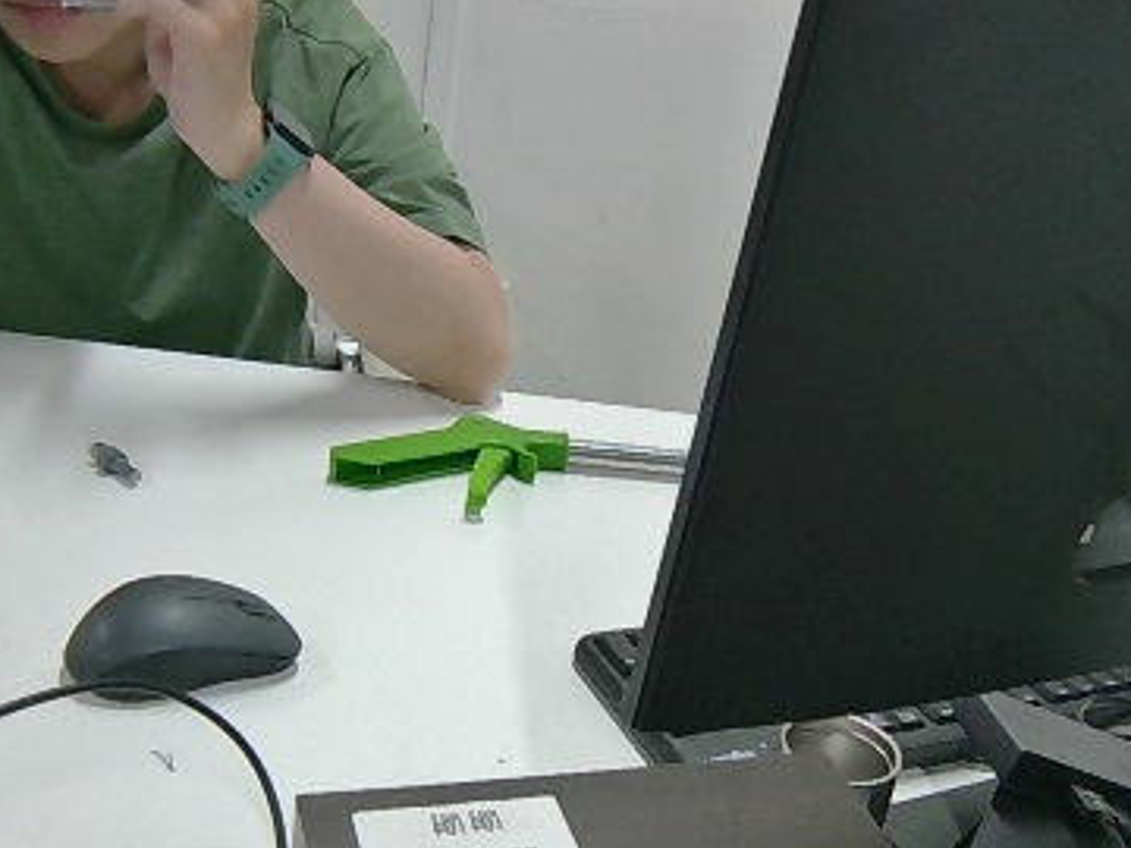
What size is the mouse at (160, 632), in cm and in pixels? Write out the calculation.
Physical size ≈ 10.3 cm
Endpoints: (73, 632), (296, 632)
Size in the image = 296 − 73 = 223 px
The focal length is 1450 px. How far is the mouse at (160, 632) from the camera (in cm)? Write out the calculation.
Depth = focal length × physical size ÷ size in the image = 1450 × 10.3 ÷ 223 = 67.0 cm
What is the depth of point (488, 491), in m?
0.920
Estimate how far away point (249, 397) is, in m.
1.004
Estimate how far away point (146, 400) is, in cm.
97.1
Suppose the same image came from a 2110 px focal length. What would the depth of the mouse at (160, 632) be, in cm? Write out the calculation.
Depth = focal length × physical size ÷ size in the image = 2110 × 10.3 ÷ 223 = 97.5 cm
